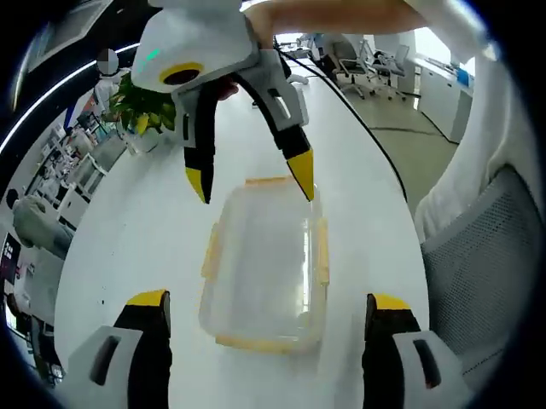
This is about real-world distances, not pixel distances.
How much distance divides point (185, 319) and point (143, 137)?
691mm

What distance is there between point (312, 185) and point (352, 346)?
0.18 m

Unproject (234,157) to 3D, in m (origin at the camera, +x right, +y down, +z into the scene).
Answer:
(-0.079, -0.118, 0.381)

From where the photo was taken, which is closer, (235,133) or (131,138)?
(235,133)

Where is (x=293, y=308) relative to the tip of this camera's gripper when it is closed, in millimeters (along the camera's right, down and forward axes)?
(29, 61, 61)

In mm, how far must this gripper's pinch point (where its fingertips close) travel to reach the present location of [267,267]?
100

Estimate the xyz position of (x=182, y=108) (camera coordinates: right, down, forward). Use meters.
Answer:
(-0.078, -0.092, 0.130)

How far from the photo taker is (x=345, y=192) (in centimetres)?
25.9

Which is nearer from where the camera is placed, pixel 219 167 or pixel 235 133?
pixel 219 167

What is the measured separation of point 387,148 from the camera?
4.493 ft

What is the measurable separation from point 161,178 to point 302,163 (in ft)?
1.43

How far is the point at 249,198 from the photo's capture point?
11.69 inches

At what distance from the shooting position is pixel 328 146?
332 millimetres

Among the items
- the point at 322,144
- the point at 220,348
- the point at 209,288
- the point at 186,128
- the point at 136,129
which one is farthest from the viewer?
the point at 136,129

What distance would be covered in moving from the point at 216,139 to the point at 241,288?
40.5 centimetres

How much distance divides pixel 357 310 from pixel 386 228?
4.57 inches

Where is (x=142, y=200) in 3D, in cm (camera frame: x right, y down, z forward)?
(-34.3, -2.7, 39.5)

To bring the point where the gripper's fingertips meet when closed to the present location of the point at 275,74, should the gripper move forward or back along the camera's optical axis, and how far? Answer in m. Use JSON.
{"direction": "back", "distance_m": 0.025}

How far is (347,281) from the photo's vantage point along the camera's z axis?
0.613 ft

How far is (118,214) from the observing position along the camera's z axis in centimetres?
40.2

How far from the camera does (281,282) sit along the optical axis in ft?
0.68

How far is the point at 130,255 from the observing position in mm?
294

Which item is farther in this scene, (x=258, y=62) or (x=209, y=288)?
(x=209, y=288)

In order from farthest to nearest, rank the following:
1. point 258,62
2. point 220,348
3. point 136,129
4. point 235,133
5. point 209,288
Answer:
point 136,129 → point 235,133 → point 209,288 → point 220,348 → point 258,62

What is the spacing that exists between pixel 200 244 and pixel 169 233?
3.29 inches

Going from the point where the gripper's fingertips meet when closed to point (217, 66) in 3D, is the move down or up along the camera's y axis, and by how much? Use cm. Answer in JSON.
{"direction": "up", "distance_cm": 13.6}

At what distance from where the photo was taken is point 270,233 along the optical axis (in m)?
0.25
